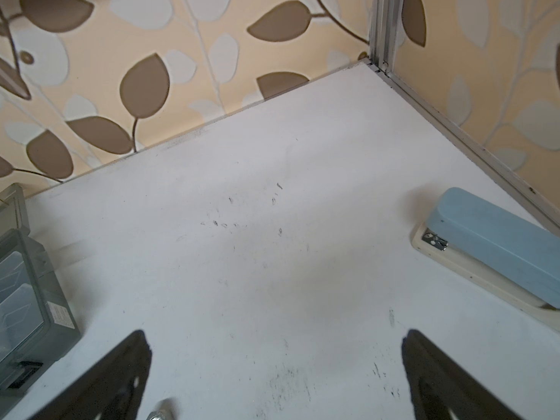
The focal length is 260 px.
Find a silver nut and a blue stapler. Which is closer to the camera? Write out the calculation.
Silver nut: at (164, 416), depth ~ 23.0 cm
Blue stapler: at (542, 273), depth ~ 18.4 cm
Comparison: 18.4 < 23.0
Closer: blue stapler
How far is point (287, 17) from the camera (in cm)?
43.4
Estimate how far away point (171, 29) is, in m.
0.402
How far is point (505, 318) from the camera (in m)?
0.217
